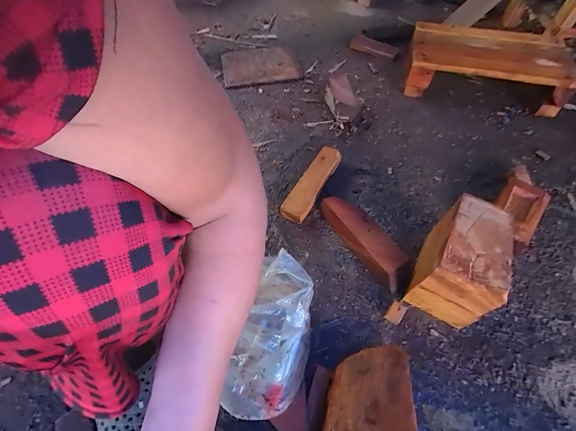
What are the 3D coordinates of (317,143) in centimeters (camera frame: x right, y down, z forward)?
(6.9, -17.0, 71.3)

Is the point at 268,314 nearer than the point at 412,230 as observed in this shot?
Yes

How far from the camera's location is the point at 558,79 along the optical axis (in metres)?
0.732

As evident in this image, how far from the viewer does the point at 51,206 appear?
0.384ft

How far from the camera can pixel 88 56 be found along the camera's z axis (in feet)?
0.333

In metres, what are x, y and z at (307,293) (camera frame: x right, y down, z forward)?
(0.026, 0.106, 0.406)

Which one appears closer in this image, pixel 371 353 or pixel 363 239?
pixel 371 353

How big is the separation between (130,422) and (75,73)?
1.410 feet

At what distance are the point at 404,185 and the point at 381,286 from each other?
24.6cm

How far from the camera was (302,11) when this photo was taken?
1.181m

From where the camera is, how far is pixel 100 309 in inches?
5.43

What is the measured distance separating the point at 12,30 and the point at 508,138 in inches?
36.00

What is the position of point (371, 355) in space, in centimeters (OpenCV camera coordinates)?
(11.8, 19.9, 42.6)

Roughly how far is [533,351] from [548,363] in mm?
22

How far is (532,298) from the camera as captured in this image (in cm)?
51.2

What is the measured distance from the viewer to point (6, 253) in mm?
110

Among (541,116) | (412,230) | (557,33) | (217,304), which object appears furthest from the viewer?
(557,33)

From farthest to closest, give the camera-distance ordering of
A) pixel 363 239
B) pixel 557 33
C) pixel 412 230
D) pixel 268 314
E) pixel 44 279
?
pixel 557 33
pixel 412 230
pixel 363 239
pixel 268 314
pixel 44 279

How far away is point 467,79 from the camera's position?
78.5cm

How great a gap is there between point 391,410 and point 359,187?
41.8cm

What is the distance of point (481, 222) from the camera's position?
16.80 inches

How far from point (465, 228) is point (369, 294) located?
0.606 feet

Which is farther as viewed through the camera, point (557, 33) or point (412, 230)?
point (557, 33)
